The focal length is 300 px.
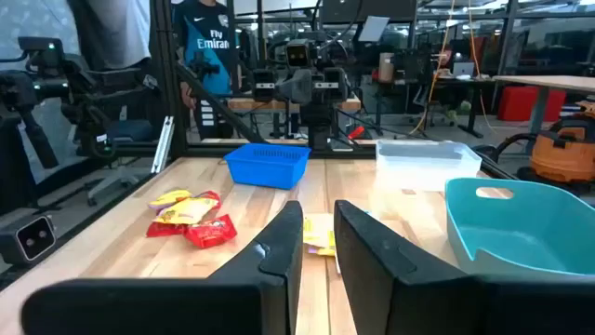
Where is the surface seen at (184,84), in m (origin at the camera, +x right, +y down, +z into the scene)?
(-0.278, -0.202, 0.748)

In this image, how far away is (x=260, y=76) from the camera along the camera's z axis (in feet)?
1.99

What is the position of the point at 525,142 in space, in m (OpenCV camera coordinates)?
(2.633, -0.263, 3.435)

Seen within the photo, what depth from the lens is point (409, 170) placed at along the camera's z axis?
0.57m

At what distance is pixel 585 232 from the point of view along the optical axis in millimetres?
338

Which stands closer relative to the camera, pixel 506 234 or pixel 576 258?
pixel 576 258

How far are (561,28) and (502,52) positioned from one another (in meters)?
0.82

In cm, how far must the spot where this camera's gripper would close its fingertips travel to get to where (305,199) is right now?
43.9

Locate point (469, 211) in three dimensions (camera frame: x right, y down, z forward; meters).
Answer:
(0.248, 0.065, 0.429)

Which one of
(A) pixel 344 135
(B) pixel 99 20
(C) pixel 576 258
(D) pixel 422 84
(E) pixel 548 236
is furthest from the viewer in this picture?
(D) pixel 422 84

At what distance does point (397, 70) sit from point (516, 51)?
1.65 meters

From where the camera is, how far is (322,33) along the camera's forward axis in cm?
62.3

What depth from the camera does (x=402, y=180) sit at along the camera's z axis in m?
0.58

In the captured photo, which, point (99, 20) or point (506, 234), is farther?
point (99, 20)

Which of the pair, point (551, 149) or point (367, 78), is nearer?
point (551, 149)

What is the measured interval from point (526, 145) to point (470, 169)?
3.48 m

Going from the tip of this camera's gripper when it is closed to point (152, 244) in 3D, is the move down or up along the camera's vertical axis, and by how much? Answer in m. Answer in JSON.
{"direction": "down", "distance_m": 0.091}

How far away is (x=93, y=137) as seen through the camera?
792mm

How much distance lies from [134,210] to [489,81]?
3920 mm

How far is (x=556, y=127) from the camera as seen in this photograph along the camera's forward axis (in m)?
2.67

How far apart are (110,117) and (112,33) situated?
7.258ft

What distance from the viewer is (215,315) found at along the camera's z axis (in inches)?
1.38

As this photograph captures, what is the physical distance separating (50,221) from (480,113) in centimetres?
497.1

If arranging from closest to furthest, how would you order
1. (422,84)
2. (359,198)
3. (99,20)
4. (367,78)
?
1. (359,198)
2. (99,20)
3. (422,84)
4. (367,78)

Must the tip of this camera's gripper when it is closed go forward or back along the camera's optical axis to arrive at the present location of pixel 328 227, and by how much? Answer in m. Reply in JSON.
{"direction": "forward", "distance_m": 0.345}

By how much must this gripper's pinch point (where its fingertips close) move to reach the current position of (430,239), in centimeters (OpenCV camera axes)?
(17.9, 8.6, 31.6)

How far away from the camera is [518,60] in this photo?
12.599ft
